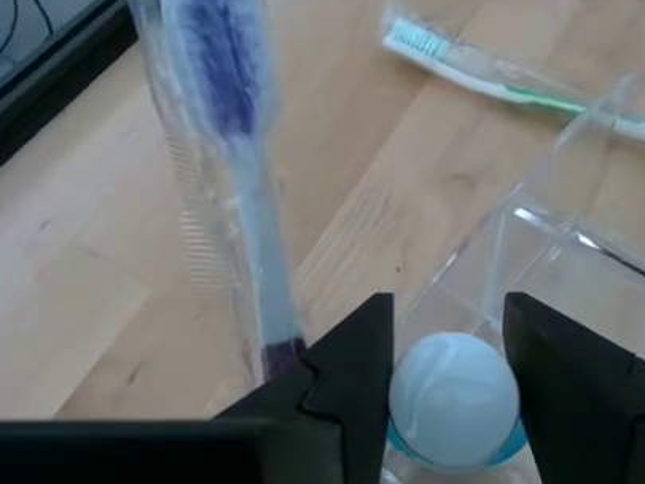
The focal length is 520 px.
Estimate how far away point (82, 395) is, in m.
0.188
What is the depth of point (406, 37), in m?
0.248
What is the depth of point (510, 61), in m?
0.254
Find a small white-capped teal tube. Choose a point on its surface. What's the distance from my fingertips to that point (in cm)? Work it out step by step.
Where the fingertips would meet: pixel (447, 310), depth ≈ 11.0 cm
Small white-capped teal tube: pixel (457, 395), depth ≈ 8.1 cm
Forward = object depth - fingertip depth = 8.1 - 11.0 = -2.9 cm
Right of the fingertips ≈ -0.1 cm
Down from the fingertips ≈ 0.9 cm
Straight-line distance = √(forward² + right² + down²) = √((-2.9)² + (-0.1)² + 0.9²) = 3.0 cm
